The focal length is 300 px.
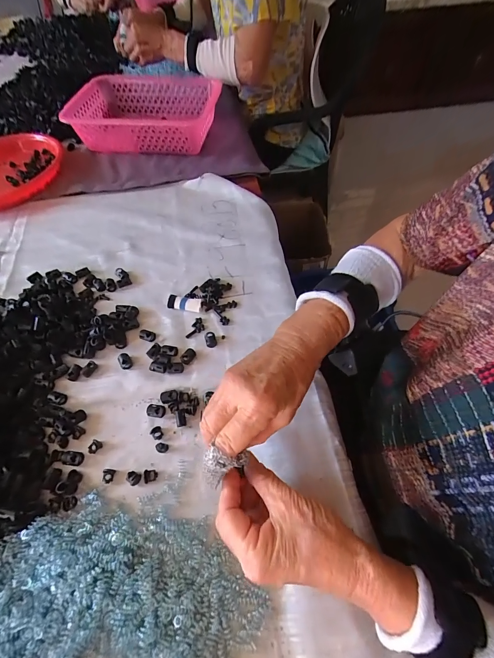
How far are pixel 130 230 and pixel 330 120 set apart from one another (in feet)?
1.59

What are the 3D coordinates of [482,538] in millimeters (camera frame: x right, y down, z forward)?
(182, 162, 235)

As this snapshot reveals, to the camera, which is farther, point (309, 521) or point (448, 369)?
point (448, 369)

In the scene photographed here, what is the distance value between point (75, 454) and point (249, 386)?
0.744ft

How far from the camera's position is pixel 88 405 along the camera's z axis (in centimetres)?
35.9

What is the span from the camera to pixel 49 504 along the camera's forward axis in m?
0.30

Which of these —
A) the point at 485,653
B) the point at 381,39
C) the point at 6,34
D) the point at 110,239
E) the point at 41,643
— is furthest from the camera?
the point at 6,34

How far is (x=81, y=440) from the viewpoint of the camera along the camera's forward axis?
0.34 m

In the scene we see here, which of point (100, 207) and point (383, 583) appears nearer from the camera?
point (383, 583)

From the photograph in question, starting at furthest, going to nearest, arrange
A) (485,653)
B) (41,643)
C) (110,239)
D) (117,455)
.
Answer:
(110,239)
(117,455)
(41,643)
(485,653)

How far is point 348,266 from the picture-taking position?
11.95 inches

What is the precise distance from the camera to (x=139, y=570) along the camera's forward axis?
10.47 inches

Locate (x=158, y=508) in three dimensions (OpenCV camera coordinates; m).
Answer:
(-0.087, 0.177, 0.299)

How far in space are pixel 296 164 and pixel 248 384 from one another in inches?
26.86

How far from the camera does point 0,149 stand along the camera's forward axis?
0.61m

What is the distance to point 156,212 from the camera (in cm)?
53.0

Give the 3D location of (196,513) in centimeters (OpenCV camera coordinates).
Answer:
(-5.0, 18.3, 30.0)

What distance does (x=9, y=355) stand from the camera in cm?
36.9

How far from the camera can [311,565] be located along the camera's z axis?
20.9cm

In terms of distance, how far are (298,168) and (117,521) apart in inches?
30.90

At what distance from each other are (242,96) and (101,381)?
590 millimetres

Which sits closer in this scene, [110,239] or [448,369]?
[448,369]

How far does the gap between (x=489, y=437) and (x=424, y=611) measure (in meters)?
0.13
